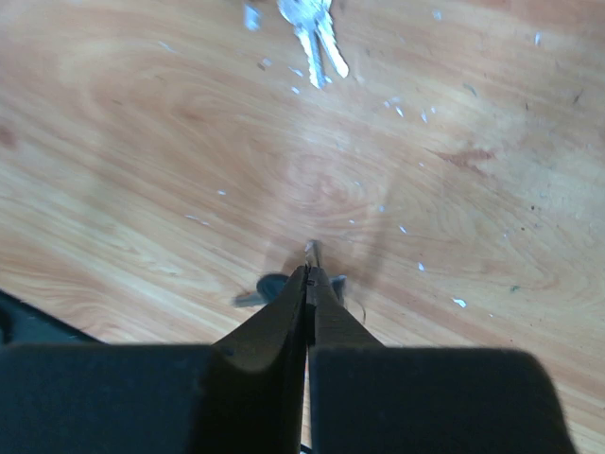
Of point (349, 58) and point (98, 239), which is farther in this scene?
point (98, 239)

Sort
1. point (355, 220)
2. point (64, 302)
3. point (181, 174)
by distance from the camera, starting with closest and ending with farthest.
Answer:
1. point (355, 220)
2. point (181, 174)
3. point (64, 302)

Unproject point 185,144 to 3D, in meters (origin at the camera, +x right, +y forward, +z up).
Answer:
(-0.060, 0.214, 0.043)

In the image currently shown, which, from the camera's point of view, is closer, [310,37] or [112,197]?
[310,37]

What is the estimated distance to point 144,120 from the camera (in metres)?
0.218

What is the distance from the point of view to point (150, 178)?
229 mm

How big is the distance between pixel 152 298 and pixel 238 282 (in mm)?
63

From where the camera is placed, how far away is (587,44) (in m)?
0.147

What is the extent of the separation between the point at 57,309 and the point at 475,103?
29.0cm

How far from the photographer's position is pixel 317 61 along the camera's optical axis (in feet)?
0.586

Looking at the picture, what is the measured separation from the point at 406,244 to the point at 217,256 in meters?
0.105

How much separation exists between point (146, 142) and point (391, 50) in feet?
0.444

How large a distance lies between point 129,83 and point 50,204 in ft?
0.327

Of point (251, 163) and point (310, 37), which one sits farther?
point (251, 163)

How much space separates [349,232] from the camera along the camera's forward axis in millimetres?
202

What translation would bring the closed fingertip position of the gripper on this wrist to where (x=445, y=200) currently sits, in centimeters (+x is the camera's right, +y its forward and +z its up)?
(6.2, 3.3, 3.1)

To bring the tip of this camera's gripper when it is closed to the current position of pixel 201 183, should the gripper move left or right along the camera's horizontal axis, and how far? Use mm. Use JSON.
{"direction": "left", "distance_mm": 57}

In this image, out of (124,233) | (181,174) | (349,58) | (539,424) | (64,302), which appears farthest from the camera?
(64,302)

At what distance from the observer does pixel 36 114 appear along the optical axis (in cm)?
23.9

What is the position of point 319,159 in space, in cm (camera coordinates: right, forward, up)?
(0.8, 19.5, 3.2)

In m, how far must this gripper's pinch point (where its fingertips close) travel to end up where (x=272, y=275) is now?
0.077

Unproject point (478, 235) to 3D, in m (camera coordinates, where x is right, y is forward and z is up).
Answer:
(0.081, 0.183, -0.004)

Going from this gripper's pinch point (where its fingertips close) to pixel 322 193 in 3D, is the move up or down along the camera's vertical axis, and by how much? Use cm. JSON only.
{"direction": "up", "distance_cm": 3.5}

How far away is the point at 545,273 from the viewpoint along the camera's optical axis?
7.03 inches

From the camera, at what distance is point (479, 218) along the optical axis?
180 millimetres

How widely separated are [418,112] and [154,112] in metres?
0.133

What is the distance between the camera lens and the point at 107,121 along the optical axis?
0.225 meters
